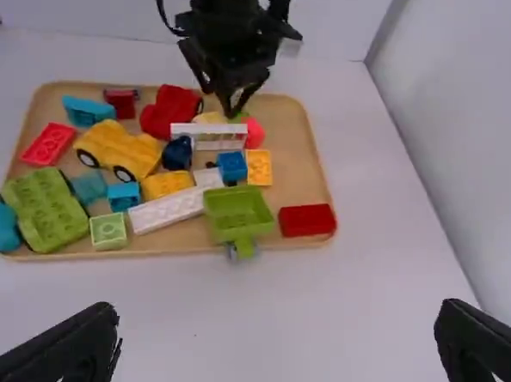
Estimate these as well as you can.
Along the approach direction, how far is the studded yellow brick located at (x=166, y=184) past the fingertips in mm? 290
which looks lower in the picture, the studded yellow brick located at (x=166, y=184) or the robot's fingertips the robot's fingertips
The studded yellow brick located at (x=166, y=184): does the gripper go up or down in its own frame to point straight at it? down
